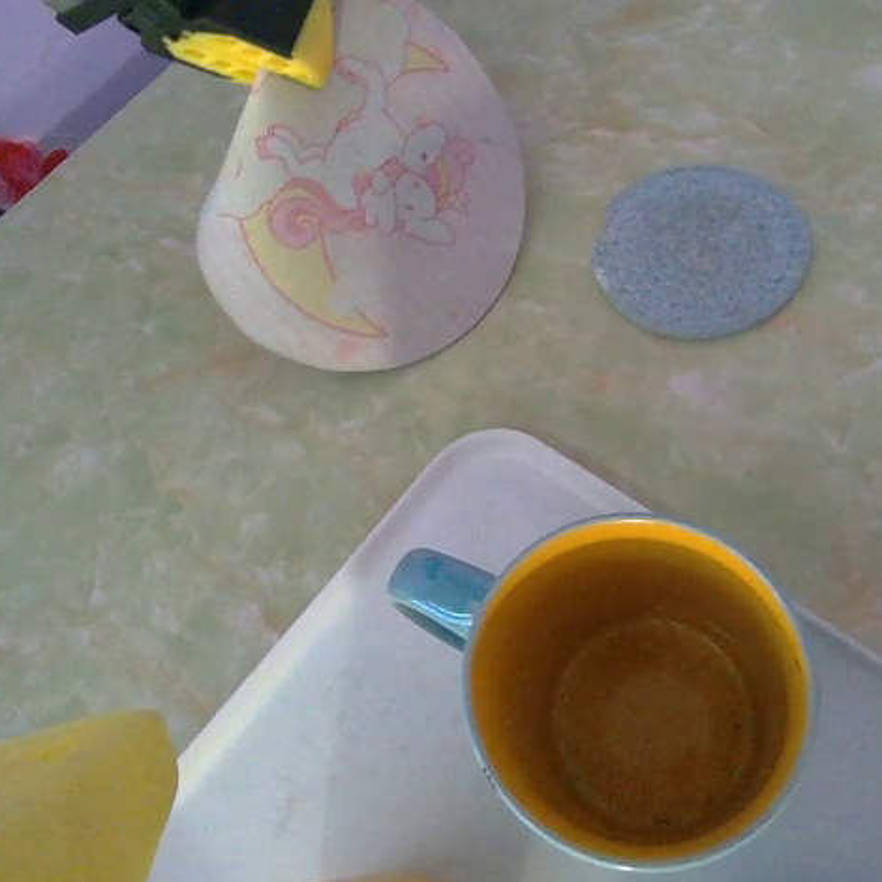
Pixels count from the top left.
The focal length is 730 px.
[request] If the robot picked up the blue cup, would it need to carry it left or right to reach the white tray at (329,751)?
(A) left
(B) right
[reply] (A)
[request] In comparison with the white tray at (329,751), is the blue-grey coaster at (700,250) positioned left or right in the photo?
(A) left
(B) right
[reply] (B)
[request] Does the blue cup need to move down or up in the image so that it reaches the blue-grey coaster at (700,250)?
(A) down
(B) up
[reply] (B)
[request] Tell me whether the white tray at (329,751) needs to go down or up in the image to reach the blue-grey coaster at (700,250).
(A) down
(B) up
[reply] (B)
